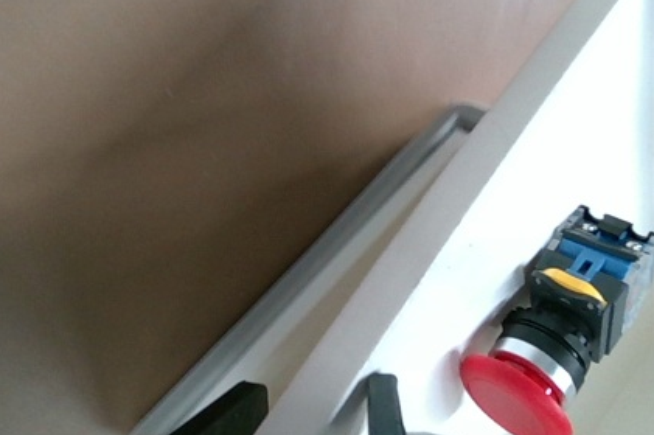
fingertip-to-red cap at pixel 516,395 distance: 68 mm
